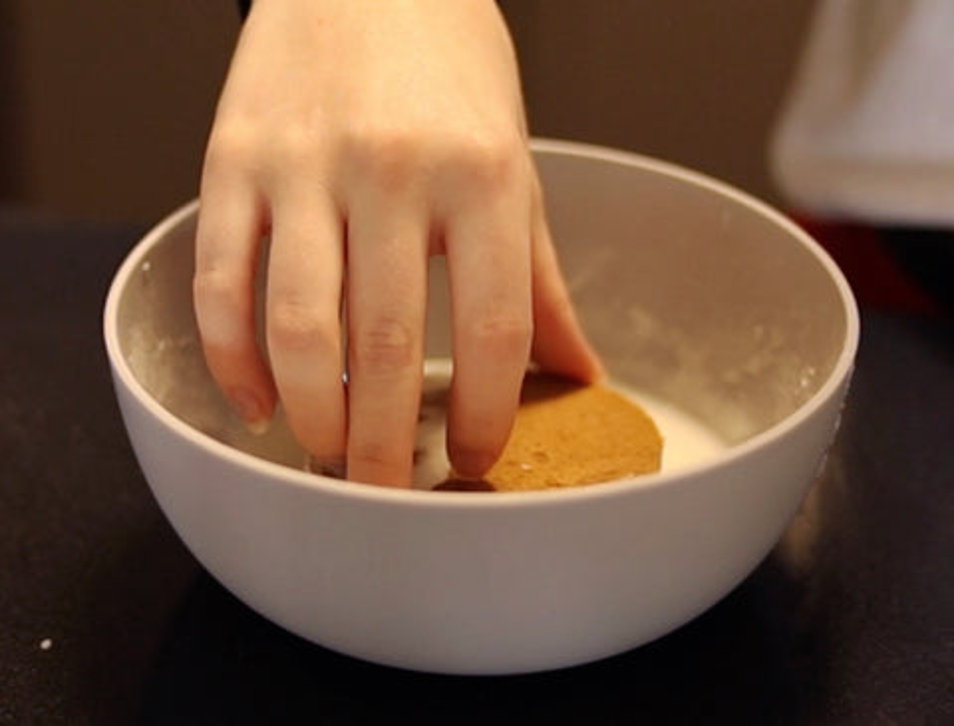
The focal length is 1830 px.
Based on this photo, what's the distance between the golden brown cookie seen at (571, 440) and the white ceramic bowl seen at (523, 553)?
96 millimetres

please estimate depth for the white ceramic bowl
374 millimetres

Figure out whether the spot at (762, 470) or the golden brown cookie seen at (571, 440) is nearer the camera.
the spot at (762, 470)

